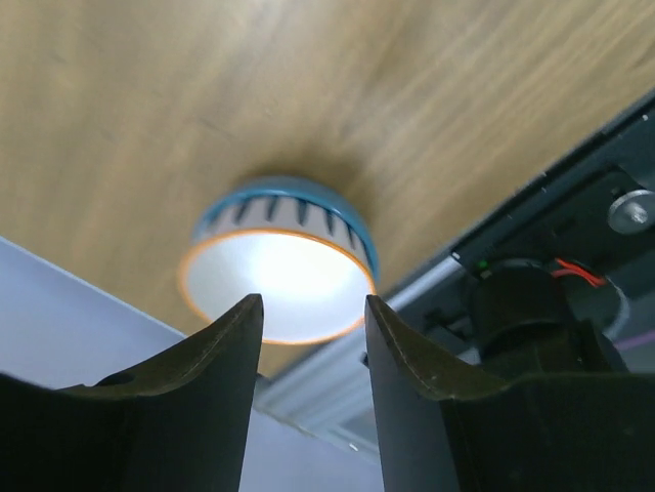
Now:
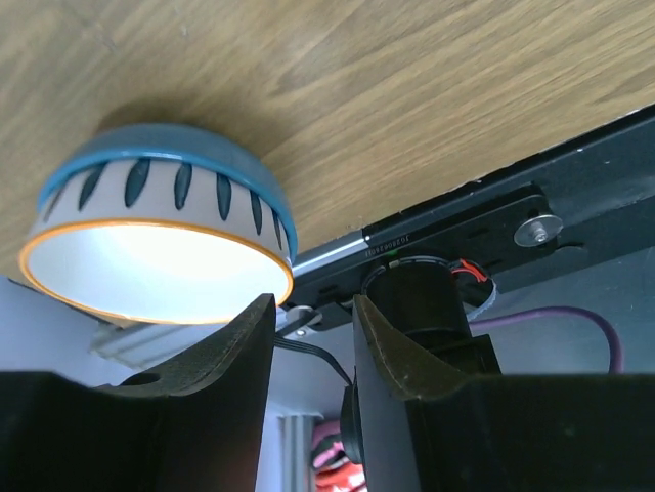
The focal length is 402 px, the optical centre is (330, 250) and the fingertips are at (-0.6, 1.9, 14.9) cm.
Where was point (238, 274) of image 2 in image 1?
[324, 280]
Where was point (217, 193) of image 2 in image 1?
[296, 209]
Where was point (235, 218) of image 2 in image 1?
[311, 224]
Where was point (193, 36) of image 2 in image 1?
[275, 115]
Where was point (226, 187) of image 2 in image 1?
[304, 206]
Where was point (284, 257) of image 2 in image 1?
[356, 255]
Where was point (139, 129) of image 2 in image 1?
[248, 183]
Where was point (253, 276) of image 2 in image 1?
[335, 280]
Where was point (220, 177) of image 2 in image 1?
[299, 200]
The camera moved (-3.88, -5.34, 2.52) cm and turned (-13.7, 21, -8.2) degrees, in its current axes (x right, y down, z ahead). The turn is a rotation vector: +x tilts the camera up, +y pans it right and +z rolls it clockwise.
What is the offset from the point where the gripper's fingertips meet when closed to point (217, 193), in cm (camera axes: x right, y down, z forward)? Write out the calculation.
Match in image 1: (296, 209)
Lens distortion: small
Corrected for the turn = (296, 209) rotated by (13.7, -21, 8.2) degrees = (143, 79)
Parallax in y = 79 - 193 = -114 px
Pixels from centre = 79 - 250 = -171 px
Depth = (focal length · move down - pixels from centre · move ahead) / parallax = (402 · (-5.34) - (-171) · 2.52) / (-114) = (-2146.68 - (-430.92)) / (-114) = -1715.76 / (-114) = 15.1 cm
Right of the camera = (x - centre x) · depth / focal length = (217 - 330) · 15.1 / 402 = -4.2 cm
Down from the camera = (y - centre y) · depth / focal length = (193 - 250) · 15.1 / 402 = -2.1 cm
Offset = (right, down, depth) - fingertips = (-4.2, -2.1, 15.1) - (-0.6, 1.9, 14.9) = (-3.6, -4.0, 0.2) cm
Between the fingers? no
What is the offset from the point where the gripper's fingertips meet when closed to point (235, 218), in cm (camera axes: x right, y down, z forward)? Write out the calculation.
Match in image 1: (311, 224)
Lens distortion: small
Corrected for the turn = (311, 224) rotated by (13.7, -21, 8.2) degrees = (161, 102)
Parallax in y = 102 - 218 = -116 px
Pixels from centre = 102 - 250 = -148 px
Depth = (focal length · move down - pixels from centre · move ahead) / parallax = (402 · (-5.34) - (-148) · 2.52) / (-116) = (-2146.68 - (-372.96)) / (-116) = -1773.72 / (-116) = 15.3 cm
Right of the camera = (x - centre x) · depth / focal length = (235 - 330) · 15.3 / 402 = -3.6 cm
Down from the camera = (y - centre y) · depth / focal length = (218 - 250) · 15.3 / 402 = -1.2 cm
Offset = (right, down, depth) - fingertips = (-3.6, -1.2, 15.3) - (-0.6, 1.9, 14.9) = (-3.0, -3.1, 0.4) cm
Between the fingers? no
